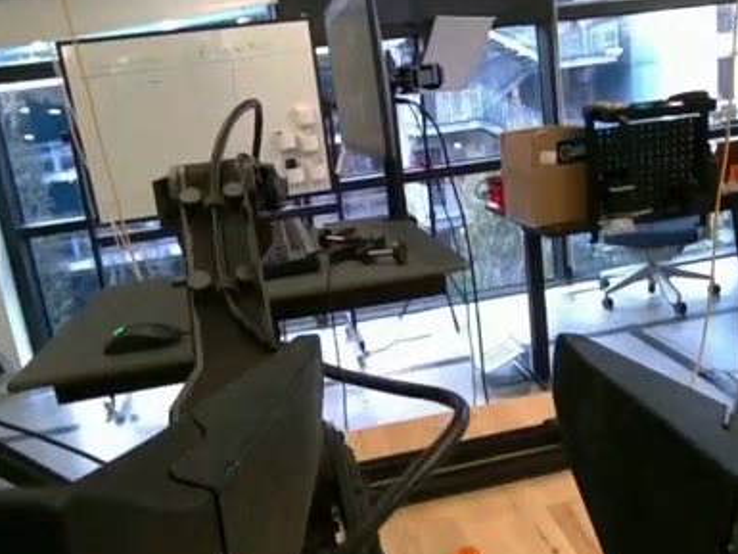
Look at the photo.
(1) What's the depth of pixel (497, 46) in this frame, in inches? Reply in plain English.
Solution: Measured from the camera, pixel (497, 46) is 136.7 in away.
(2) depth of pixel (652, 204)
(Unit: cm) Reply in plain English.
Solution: Relative to the camera, pixel (652, 204) sits at a depth of 220.7 cm.
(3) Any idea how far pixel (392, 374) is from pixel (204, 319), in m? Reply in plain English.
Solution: As the crow flies, pixel (392, 374) to pixel (204, 319) is 2.732 m.
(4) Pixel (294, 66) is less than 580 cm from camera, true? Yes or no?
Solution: yes
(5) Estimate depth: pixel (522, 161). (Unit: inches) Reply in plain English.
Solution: From the viewpoint of this photo, pixel (522, 161) is 92.1 in away.
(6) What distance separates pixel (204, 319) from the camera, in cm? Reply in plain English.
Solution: In this image, the depth of pixel (204, 319) is roughly 31.5 cm.
